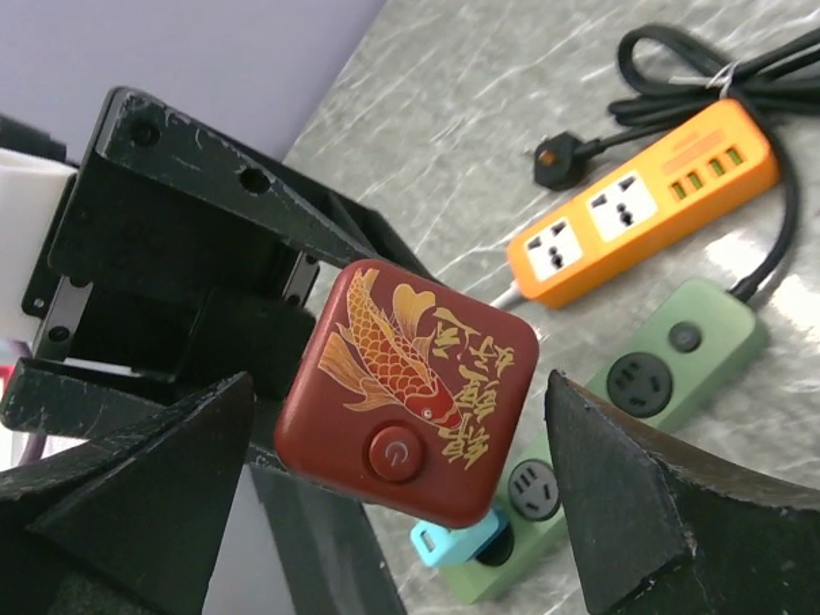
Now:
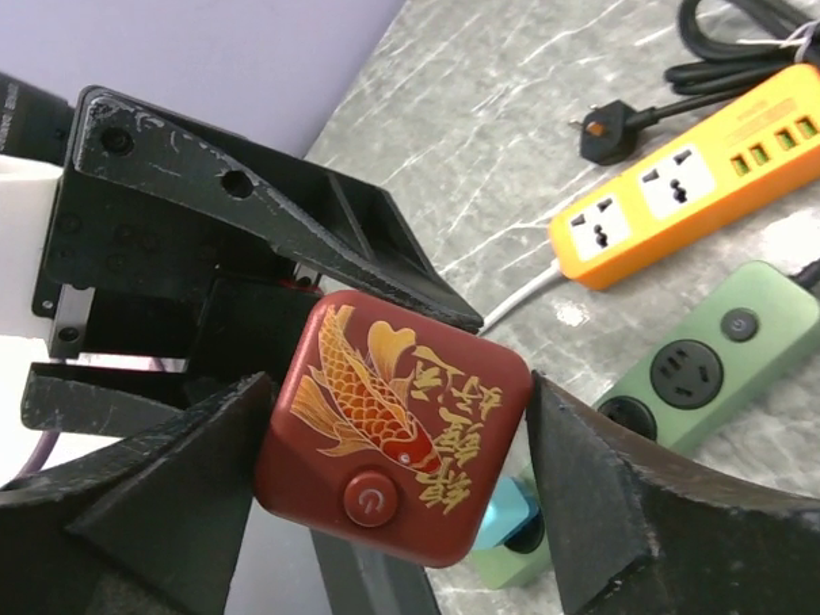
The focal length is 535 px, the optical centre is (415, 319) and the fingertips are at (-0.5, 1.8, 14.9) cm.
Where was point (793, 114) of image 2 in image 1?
[722, 144]
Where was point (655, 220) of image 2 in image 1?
[604, 241]
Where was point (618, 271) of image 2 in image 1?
[573, 290]
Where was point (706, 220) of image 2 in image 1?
[651, 241]
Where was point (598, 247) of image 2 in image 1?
[553, 268]
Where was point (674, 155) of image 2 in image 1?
[619, 181]
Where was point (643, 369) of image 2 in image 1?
[599, 381]
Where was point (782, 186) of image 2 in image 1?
[716, 209]
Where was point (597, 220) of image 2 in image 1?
[551, 242]
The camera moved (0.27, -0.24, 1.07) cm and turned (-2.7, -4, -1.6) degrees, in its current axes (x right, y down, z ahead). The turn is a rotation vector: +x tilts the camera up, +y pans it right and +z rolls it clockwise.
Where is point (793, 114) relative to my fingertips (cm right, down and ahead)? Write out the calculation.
Match in image 1: (722, 144)
Lens distortion: small
Without the rotation = (722, 144) rotated by (2.7, 4, 1.6) degrees = (785, 117)
Disparity in x = 785 - 793 = -8 px, too small to triangulate
Estimated depth ≈ 26.3 cm
Right of the camera ≈ 18.9 cm
Down from the camera ≈ -10.2 cm
From the fingertips = (right, down, depth) - fingertips = (18.9, -10.2, 26.3) - (-0.5, 1.8, 14.9) = (19.4, -12.0, 11.4) cm
If I closed now, would that point be between the fingertips? no
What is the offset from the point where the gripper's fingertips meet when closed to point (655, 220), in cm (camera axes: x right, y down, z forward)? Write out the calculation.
Match in image 1: (604, 241)
Lens distortion: small
Without the rotation = (604, 241) rotated by (2.7, 4, 1.6) degrees = (651, 219)
Disparity in x = 651 - 655 = -4 px, too small to triangulate
Estimated depth ≈ 30.4 cm
Right of the camera = (x - centre x) · depth / focal length = (655 - 415) · 30.4 / 535 = 13.6 cm
Down from the camera = (y - centre y) · depth / focal length = (220 - 319) · 30.4 / 535 = -5.6 cm
From the fingertips = (right, down, depth) - fingertips = (13.6, -5.6, 30.4) - (-0.5, 1.8, 14.9) = (14.1, -7.4, 15.5) cm
If I closed now, would that point be between the fingertips? no
